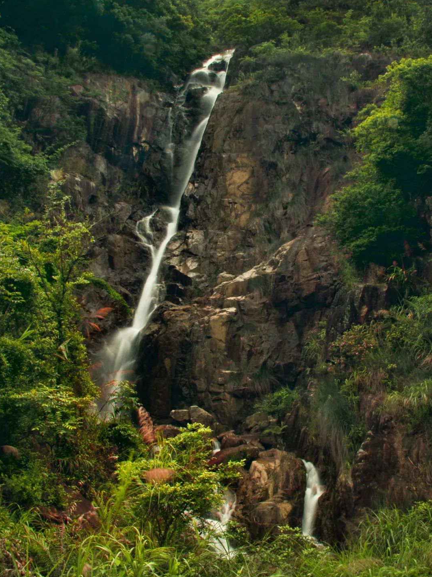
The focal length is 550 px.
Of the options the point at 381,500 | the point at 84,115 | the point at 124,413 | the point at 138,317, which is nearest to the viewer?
the point at 381,500

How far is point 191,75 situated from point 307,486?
25.2m

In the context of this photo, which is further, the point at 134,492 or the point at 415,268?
the point at 415,268

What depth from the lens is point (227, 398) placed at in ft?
55.6

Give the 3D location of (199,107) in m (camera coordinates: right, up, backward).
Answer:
(-0.87, 9.44, -28.55)

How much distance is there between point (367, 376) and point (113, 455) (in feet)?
21.3

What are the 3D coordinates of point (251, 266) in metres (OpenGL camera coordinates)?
(1.31, 0.80, -20.25)

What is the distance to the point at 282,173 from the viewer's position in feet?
73.7

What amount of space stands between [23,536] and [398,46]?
85.8 feet

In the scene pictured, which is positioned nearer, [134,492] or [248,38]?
[134,492]

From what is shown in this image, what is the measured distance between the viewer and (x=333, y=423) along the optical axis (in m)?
13.4

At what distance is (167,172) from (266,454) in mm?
16763

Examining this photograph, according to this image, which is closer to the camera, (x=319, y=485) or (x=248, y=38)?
(x=319, y=485)

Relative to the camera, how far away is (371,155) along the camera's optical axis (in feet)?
56.8

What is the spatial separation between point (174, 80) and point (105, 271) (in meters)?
14.1

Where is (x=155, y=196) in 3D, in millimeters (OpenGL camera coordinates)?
(-2894, 4383, -26017)

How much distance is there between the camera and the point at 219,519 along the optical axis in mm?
11325

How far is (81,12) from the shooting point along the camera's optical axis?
28599 mm

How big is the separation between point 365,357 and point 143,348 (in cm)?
774

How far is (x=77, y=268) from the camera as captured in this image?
1411 centimetres

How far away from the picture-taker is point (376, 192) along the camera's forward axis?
17.0 metres

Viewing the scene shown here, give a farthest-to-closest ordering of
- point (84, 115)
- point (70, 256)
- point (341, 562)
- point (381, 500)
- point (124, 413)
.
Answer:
point (84, 115), point (124, 413), point (70, 256), point (381, 500), point (341, 562)

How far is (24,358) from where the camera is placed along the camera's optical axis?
11.6m
